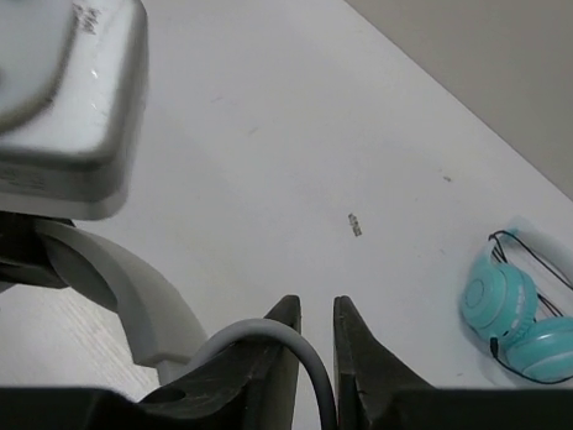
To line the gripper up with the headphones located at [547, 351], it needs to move 221mm to the right.
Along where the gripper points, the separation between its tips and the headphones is 152mm.
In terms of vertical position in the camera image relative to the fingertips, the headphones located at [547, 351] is further down.
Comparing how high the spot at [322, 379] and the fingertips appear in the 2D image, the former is lower.
